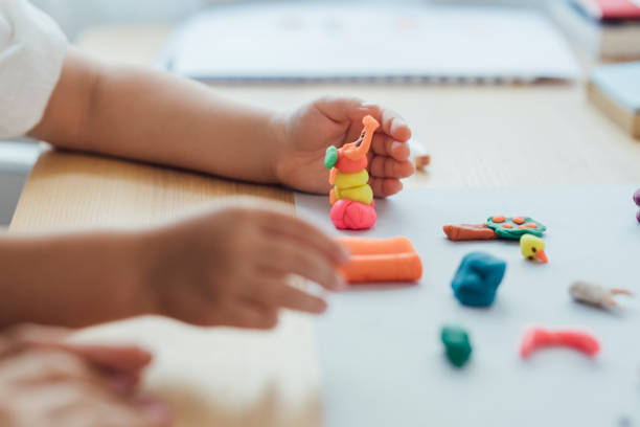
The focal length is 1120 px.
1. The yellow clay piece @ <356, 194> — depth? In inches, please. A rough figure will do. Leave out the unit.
25
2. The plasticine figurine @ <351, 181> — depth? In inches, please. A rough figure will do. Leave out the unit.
25
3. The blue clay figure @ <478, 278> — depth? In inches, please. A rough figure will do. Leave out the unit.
22
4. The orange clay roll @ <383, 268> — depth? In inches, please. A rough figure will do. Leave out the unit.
23
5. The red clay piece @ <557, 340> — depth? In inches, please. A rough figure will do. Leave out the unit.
21
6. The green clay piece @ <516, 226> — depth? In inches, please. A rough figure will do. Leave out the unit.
25
